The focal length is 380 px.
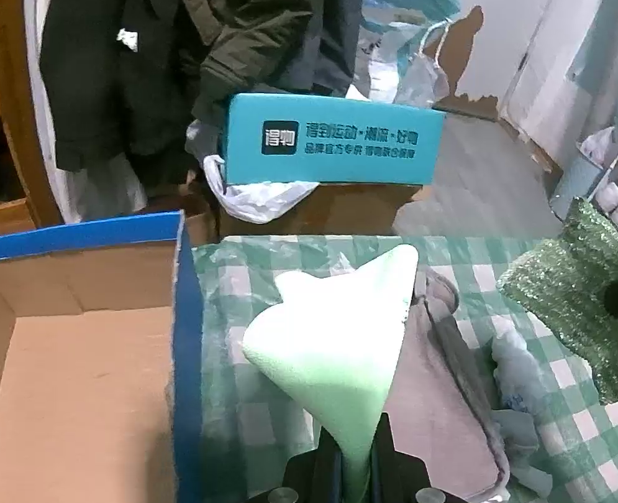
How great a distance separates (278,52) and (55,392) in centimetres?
48.2

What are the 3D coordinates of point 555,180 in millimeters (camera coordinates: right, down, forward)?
(1102, -378, 1464)

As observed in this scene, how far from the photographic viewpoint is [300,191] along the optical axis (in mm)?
572

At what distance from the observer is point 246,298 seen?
34.5 cm

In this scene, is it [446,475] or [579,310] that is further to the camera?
[446,475]

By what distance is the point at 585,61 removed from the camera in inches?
48.00

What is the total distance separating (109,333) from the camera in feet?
1.025

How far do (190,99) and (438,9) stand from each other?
408 mm

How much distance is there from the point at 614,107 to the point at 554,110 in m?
0.394

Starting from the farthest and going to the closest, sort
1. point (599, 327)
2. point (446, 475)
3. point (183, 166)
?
point (183, 166), point (446, 475), point (599, 327)

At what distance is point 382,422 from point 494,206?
50.38 inches

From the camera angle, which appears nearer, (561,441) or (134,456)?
(134,456)

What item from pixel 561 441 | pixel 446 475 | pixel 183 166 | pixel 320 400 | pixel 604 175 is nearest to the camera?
pixel 320 400

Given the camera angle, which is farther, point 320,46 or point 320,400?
point 320,46

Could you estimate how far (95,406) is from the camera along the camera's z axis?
0.265 meters

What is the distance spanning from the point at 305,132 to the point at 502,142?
1.454 meters

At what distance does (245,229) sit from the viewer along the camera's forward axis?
665 mm

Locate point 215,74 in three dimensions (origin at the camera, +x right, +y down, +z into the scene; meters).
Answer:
(-0.130, -0.246, 0.473)

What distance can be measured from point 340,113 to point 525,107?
1564mm

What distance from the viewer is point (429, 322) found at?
0.303 m

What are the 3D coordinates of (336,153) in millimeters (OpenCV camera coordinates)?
(39, -150, 567)

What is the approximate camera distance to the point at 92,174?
0.675 m

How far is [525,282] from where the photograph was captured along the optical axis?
18.9 centimetres
